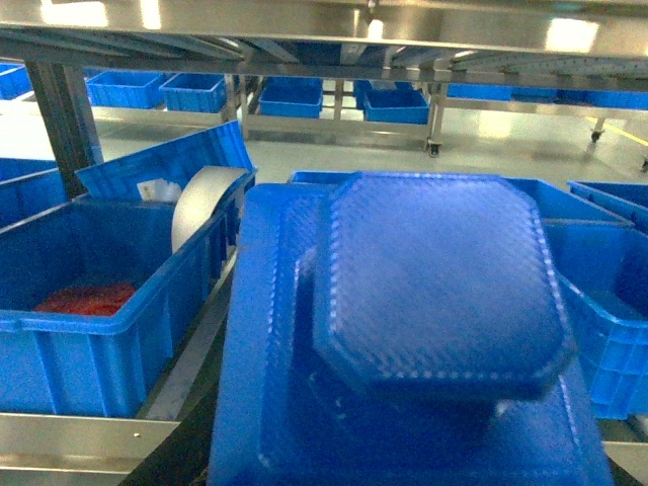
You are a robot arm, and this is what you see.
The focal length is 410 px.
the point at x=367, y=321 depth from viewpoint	6.1 cm
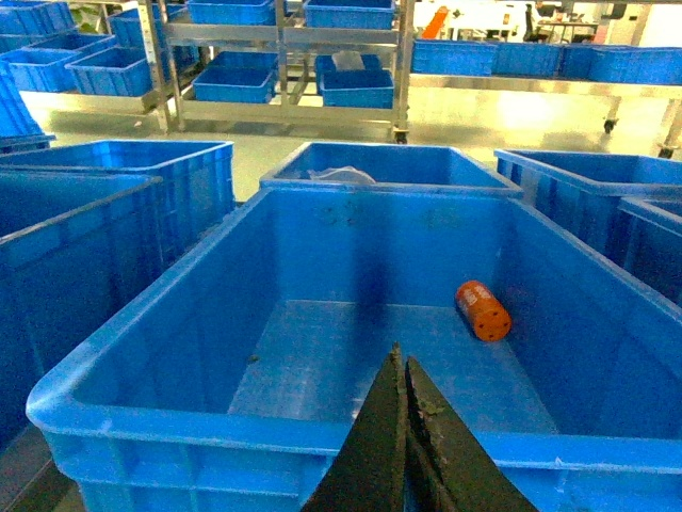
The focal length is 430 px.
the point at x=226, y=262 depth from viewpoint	35.5 cm
